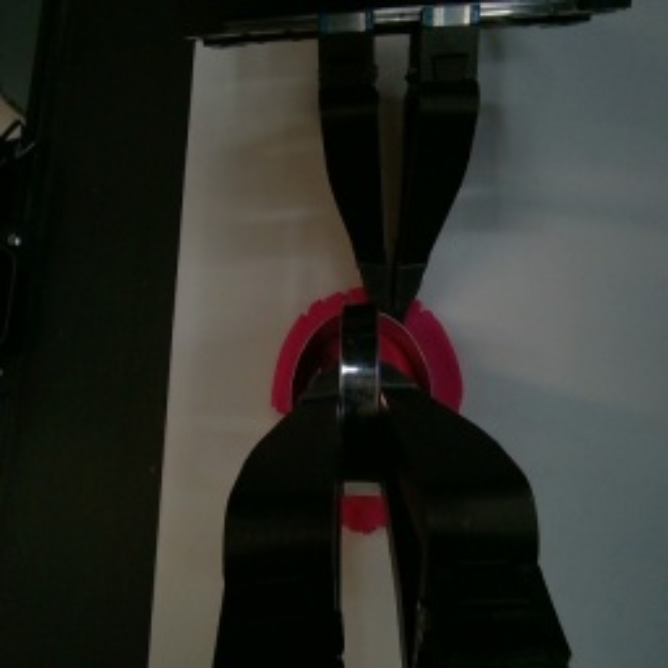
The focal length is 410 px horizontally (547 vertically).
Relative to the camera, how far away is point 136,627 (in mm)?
179

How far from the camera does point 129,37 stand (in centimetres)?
23.5

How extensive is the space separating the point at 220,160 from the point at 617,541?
0.718 ft

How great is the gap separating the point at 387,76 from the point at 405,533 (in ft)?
0.55

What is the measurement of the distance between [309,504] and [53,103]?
258mm

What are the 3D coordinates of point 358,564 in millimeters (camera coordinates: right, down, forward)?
(11, 72, 171)

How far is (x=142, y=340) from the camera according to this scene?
20.3cm

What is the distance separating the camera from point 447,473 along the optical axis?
0.08 metres

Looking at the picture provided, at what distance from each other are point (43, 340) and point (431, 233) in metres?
0.20

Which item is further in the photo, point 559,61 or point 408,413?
point 559,61

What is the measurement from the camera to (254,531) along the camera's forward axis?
0.232 ft

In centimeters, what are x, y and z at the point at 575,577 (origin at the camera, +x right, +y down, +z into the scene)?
(9.5, 7.1, 15.7)

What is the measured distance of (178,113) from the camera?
221 millimetres

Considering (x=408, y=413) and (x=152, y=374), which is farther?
(x=152, y=374)

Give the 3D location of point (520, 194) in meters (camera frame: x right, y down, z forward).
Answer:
(0.086, -0.048, 0.185)

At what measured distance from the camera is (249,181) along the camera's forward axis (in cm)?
20.7

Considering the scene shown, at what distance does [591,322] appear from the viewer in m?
0.17

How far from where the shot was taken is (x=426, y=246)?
156mm

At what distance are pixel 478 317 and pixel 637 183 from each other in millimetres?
83

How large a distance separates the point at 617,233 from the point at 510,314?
54 mm
